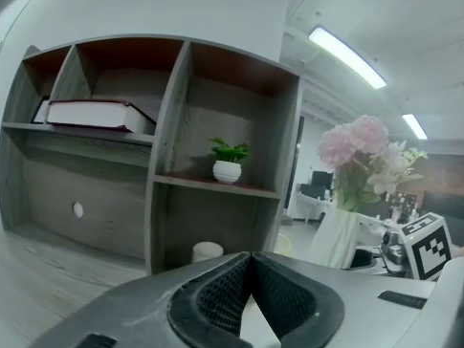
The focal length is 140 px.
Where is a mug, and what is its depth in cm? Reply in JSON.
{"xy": [208, 250], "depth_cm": 36.0}
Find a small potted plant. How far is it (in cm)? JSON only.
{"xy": [228, 163], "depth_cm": 30.5}
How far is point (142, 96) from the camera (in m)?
0.31
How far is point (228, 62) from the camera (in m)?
0.27
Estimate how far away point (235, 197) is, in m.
0.40
